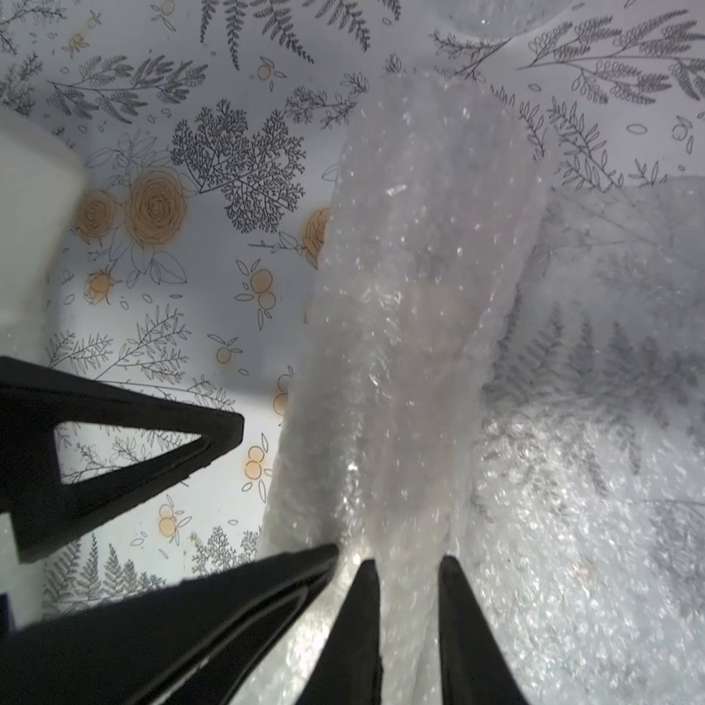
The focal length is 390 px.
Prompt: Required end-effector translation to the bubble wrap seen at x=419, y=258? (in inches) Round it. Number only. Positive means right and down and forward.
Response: (+0, -2, +3)

